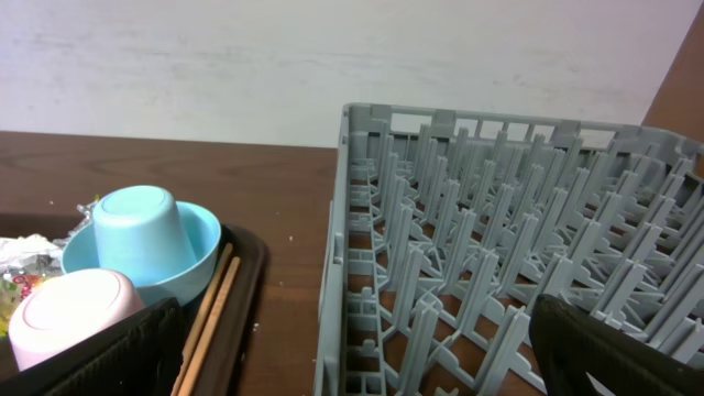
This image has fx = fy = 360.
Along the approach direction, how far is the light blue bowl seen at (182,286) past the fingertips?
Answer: Measured along the approach axis, the fingertips are short of the light blue bowl seen at (182,286) by 146 mm.
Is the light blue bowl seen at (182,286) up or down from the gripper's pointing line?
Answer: In the end effector's frame, the vertical direction toward the light blue bowl seen at (182,286) is down.
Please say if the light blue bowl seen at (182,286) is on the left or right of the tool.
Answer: Compared with the jaws, the light blue bowl seen at (182,286) is off to the left.
